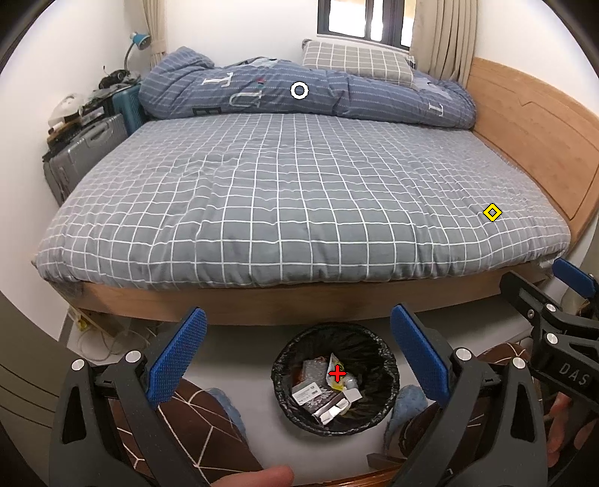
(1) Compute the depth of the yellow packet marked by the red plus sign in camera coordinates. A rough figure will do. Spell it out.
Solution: twenty-four inches
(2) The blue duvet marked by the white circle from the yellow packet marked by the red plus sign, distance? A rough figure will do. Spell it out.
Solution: forty-three inches
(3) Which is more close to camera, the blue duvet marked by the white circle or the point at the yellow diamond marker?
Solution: the point at the yellow diamond marker
